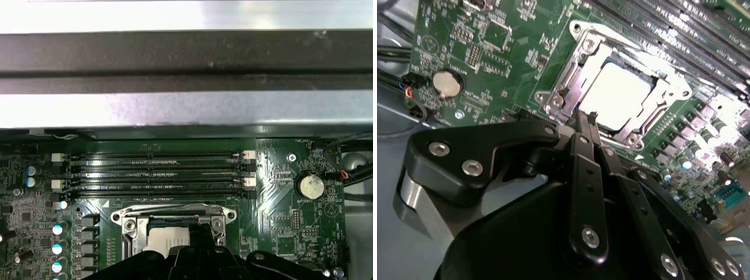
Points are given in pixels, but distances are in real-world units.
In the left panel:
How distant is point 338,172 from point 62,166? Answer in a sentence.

A string stretched from point 62,166 to point 338,172 would measure 22.0cm.

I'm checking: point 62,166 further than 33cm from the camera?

no

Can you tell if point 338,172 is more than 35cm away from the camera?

no

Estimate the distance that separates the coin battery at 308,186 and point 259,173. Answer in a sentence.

Taking depth into account, the coin battery at 308,186 and point 259,173 are 4.1cm apart.

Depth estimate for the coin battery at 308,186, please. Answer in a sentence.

The coin battery at 308,186 sits 18.6cm from the camera.

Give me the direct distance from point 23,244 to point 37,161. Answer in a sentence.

The vector from point 23,244 to point 37,161 has a length of 6.8cm.

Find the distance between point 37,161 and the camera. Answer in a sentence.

Point 37,161 has a depth from the camera of 19.1cm.

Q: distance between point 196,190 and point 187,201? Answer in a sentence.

The actual distance between point 196,190 and point 187,201 is close to 1.2cm.

